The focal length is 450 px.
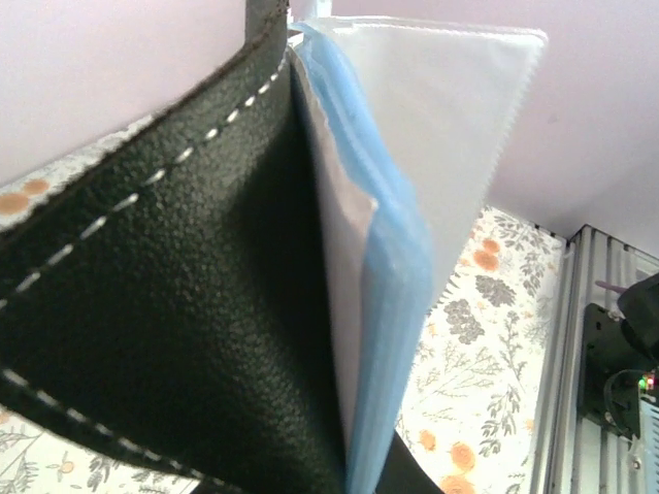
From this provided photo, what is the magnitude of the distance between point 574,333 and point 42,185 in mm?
749

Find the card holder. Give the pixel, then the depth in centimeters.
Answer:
[129, 309], 5.0 centimeters

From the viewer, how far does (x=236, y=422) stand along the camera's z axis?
0.060 m

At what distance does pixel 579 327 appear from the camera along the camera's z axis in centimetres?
64.1

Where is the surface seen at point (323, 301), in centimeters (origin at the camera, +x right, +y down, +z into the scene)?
(-0.1, 0.9, 7.3)

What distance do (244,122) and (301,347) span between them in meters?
0.034

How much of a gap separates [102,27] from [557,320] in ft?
2.426

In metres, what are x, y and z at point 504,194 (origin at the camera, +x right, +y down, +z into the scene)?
(0.334, -0.100, 0.866)

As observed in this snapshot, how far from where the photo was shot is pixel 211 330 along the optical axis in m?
0.057

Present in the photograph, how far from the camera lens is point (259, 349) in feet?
0.204

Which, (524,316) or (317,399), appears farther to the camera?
(524,316)

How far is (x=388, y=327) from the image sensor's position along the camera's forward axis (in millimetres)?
61

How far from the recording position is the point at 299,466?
0.067 meters

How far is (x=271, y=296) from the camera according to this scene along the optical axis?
0.064 metres

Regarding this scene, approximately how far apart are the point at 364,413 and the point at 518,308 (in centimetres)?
63.3

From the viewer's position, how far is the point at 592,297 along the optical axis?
69.5 cm

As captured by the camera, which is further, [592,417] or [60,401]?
[592,417]

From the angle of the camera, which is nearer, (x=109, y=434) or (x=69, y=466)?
(x=109, y=434)
